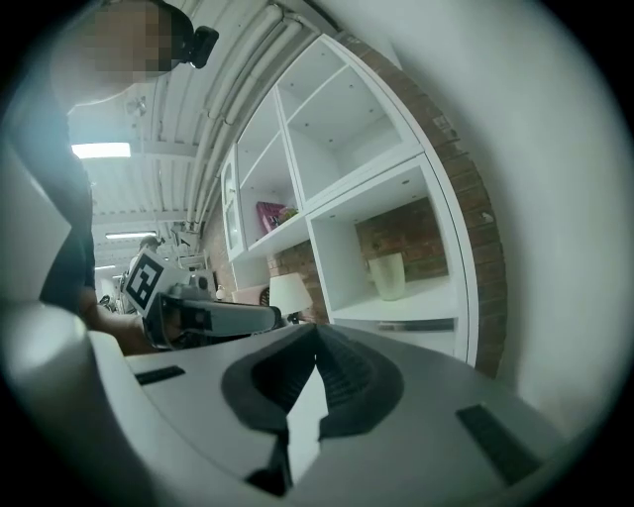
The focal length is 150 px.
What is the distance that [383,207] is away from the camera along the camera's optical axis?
1.290 feet

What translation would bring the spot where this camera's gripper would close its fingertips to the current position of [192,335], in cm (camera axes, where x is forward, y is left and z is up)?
(1.7, 13.0, -3.9)

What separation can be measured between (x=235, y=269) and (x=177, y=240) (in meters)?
3.738

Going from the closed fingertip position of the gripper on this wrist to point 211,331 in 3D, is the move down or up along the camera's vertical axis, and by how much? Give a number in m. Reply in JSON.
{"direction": "down", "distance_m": 0.025}

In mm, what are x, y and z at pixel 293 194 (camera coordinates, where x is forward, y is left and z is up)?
(748, 123, 296)

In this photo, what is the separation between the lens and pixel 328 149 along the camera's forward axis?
52.3cm

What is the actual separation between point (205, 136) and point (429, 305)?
1901 millimetres

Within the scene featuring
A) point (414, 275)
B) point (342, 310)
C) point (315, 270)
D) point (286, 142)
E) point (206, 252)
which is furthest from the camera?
point (206, 252)

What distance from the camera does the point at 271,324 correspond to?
136 millimetres

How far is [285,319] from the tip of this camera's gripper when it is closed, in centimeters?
89.3

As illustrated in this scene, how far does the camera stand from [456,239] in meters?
0.170

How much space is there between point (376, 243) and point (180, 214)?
3.976 metres

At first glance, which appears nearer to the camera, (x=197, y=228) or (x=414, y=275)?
(x=414, y=275)

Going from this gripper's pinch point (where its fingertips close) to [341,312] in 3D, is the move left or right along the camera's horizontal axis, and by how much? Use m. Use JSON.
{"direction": "right", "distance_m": 0.061}

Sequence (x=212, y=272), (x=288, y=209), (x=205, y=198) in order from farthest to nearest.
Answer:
(x=212, y=272)
(x=205, y=198)
(x=288, y=209)

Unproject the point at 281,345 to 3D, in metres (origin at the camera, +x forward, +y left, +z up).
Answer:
(0.070, 0.018, -0.049)

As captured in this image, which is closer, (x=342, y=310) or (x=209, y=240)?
(x=342, y=310)

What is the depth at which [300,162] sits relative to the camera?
0.385m

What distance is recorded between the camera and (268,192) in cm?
77.8

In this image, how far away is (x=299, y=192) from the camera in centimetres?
37.4

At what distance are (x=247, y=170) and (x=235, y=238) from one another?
37.6 centimetres

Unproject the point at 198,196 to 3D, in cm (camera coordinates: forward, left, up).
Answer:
(190.1, 185.0, 85.5)

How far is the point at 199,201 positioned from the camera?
196.3 centimetres

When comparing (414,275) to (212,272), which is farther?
(212,272)

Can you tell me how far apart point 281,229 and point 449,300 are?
43.7cm

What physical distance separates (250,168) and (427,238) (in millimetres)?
904

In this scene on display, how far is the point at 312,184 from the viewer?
1.302ft
